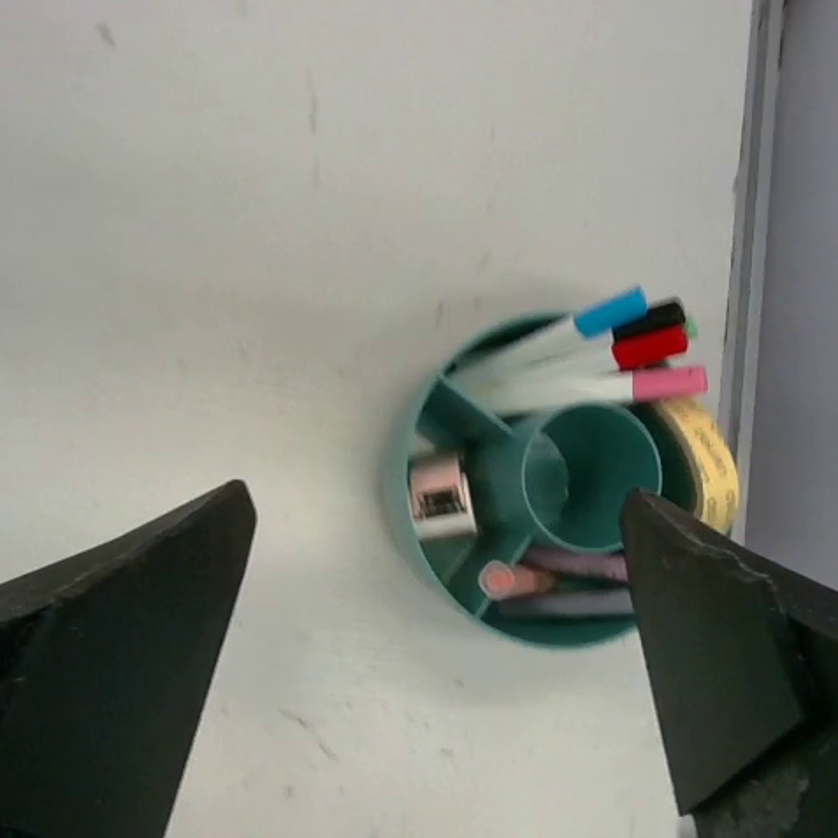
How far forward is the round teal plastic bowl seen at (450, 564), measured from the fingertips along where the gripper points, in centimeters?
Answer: The round teal plastic bowl seen at (450, 564) is 6.7 centimeters ahead.
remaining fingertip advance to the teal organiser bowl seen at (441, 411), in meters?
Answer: 0.127 meters or so.
